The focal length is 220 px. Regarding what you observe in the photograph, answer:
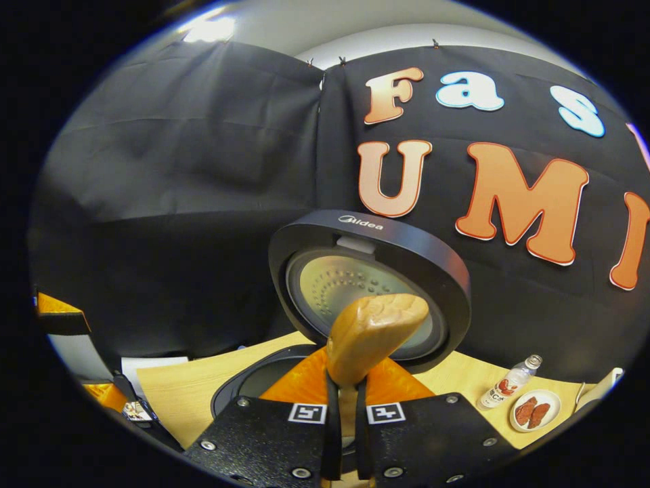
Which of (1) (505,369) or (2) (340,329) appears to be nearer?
(2) (340,329)

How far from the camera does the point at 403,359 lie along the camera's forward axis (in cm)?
19.6

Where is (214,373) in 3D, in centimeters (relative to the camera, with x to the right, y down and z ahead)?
(-27.2, 33.9, 37.6)

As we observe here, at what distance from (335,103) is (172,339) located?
1.457m

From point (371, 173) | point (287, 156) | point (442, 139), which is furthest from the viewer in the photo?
point (287, 156)

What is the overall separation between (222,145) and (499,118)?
1.002 metres

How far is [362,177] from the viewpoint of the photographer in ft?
2.443

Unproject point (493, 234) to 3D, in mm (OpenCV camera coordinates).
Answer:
(440, -30, 443)

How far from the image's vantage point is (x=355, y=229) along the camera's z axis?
0.146 m

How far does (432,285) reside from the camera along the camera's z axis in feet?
0.420

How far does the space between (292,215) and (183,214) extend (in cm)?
45.5

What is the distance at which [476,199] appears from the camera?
46.9cm

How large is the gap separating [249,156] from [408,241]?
80.8 centimetres

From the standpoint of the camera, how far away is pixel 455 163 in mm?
498

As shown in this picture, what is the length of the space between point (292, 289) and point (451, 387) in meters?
0.481

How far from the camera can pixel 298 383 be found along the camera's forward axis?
9.0 cm

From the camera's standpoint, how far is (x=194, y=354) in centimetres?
85.3

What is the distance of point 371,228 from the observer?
14.5 centimetres

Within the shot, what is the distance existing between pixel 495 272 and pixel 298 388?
591 mm

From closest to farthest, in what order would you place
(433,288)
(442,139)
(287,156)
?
(433,288), (442,139), (287,156)

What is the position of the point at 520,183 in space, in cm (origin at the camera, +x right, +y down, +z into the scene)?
(49.4, -18.4, 36.5)

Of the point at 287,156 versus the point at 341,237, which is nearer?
the point at 341,237

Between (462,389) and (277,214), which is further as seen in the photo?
(277,214)
